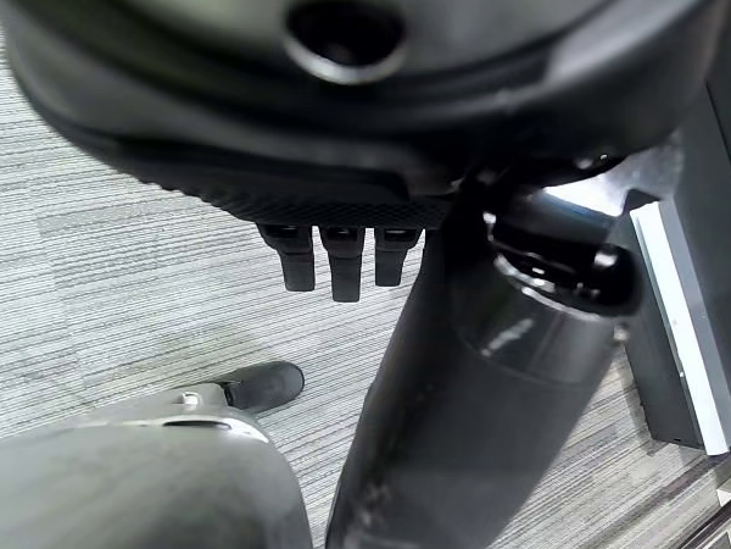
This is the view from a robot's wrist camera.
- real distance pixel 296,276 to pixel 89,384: 52.4 centimeters
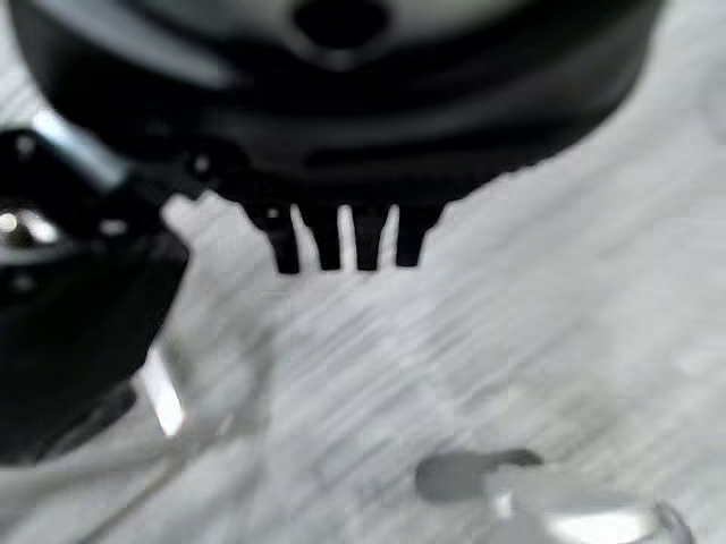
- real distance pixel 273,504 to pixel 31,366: 65.6 centimeters
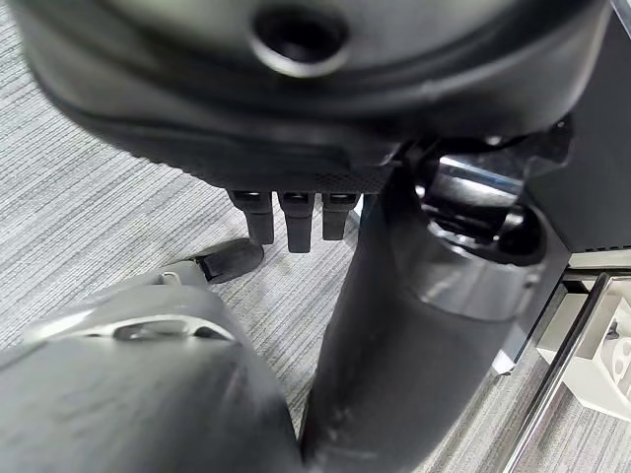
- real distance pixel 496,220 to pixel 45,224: 68.5 centimeters
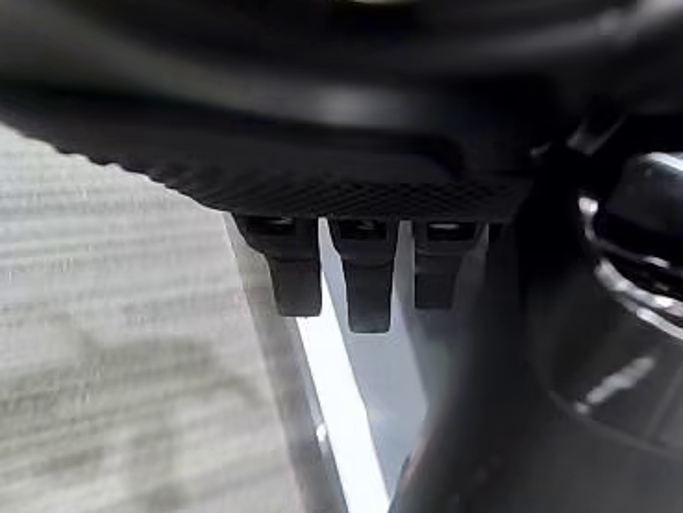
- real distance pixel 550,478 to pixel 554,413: 1.2 centimeters
